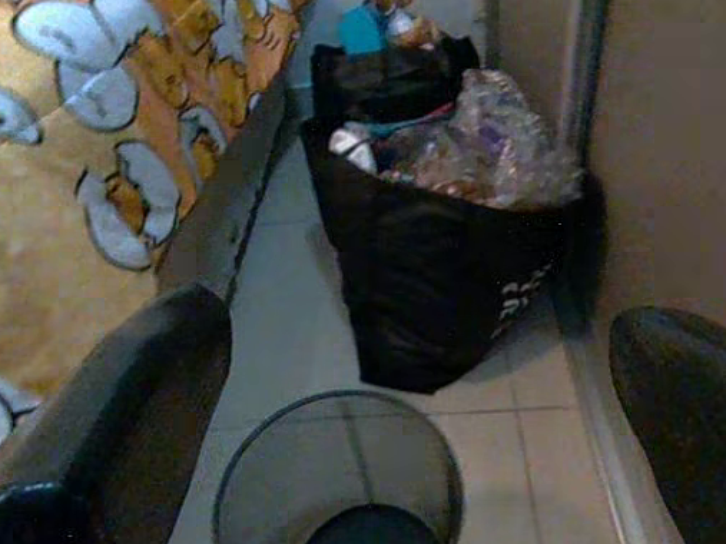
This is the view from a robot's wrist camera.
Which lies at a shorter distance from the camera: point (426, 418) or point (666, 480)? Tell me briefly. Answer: Point (666, 480), it seems.
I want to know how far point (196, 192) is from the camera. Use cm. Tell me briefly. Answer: Close to 87 cm.
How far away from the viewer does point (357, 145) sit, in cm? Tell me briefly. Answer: Approximately 97 cm.
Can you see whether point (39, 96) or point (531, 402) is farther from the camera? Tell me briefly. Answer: Point (531, 402).
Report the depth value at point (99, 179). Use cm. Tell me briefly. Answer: It's about 65 cm away.
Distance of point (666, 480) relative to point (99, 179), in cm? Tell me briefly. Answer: Around 67 cm, point to point.
